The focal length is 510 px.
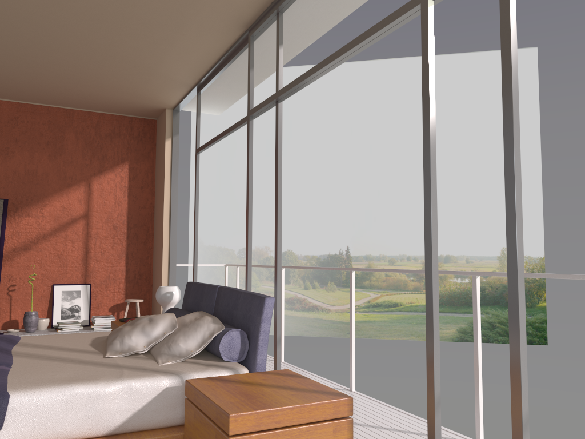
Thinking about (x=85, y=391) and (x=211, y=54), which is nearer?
(x=85, y=391)

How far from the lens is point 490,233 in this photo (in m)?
21.7

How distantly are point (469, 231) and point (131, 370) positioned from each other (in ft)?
69.2

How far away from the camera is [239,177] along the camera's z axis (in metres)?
24.4

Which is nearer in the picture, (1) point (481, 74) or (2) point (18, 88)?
(2) point (18, 88)

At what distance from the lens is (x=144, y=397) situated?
97.2 inches

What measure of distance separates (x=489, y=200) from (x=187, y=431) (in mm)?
21500

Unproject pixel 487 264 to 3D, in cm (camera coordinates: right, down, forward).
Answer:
(834, 192, 2167)

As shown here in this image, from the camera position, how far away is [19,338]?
144 inches

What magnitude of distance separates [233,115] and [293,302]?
31.0 ft

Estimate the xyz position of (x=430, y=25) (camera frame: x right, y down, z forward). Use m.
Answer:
(0.65, -0.91, 2.37)

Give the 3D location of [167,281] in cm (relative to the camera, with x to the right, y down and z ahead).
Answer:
(-163, 81, 662)

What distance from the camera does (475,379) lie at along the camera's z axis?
9.89 feet

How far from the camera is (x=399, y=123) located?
903 inches

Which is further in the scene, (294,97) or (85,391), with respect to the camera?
(294,97)

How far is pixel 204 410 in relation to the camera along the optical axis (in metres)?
2.18

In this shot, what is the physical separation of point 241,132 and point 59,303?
18.8m

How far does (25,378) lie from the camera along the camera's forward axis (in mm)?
2457

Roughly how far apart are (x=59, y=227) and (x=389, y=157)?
18164mm

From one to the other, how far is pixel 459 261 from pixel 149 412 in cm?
2102

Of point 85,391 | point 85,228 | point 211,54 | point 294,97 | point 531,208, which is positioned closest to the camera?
point 85,391

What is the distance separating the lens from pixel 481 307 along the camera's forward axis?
21584 millimetres

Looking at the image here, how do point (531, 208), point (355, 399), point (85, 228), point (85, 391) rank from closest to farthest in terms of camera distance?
point (85, 391), point (355, 399), point (85, 228), point (531, 208)
